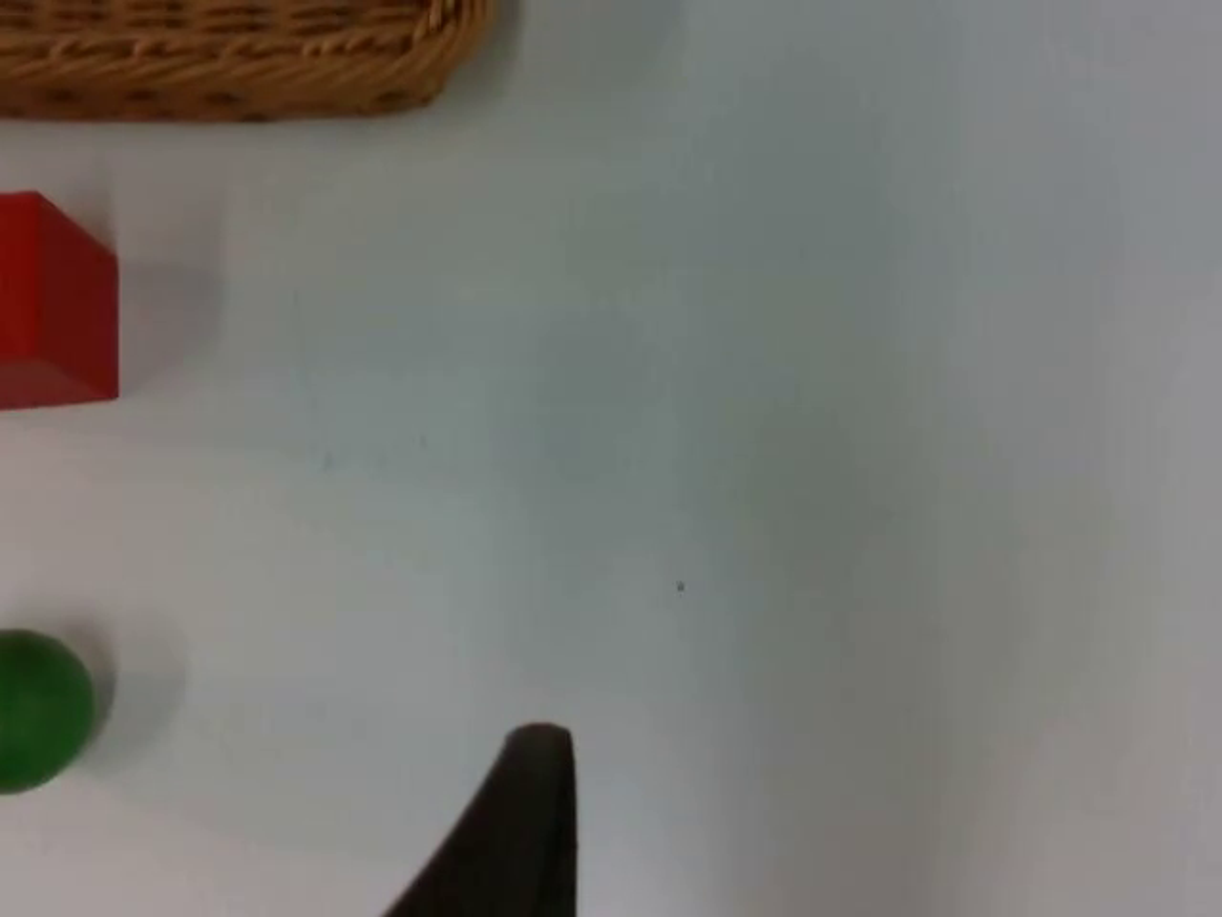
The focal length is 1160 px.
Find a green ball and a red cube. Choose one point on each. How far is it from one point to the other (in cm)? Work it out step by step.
Green ball: at (39, 709), depth ≈ 31.6 cm
Red cube: at (52, 304), depth ≈ 32.6 cm
Gap across the image ≈ 11.1 cm
Depth gap = 32.6 − 31.6 = 1.0 cm
Straight-line distance = √(gap across the image² + depth gap²) = √(11.1² + 1.0²) = 11.1 cm
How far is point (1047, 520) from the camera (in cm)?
35.3
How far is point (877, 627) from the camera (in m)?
0.348
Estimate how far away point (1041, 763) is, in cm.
33.8
